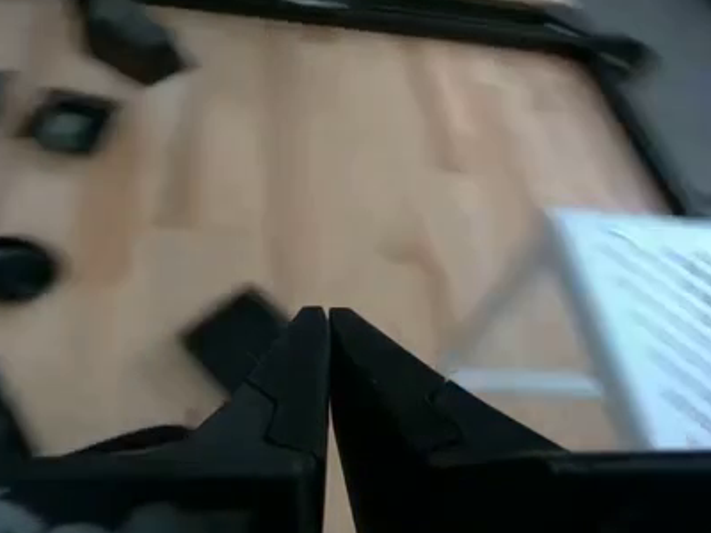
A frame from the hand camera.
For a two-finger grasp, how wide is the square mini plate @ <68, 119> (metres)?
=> Maybe 0.051 metres.
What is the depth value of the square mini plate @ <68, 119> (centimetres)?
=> That's 43.9 centimetres.
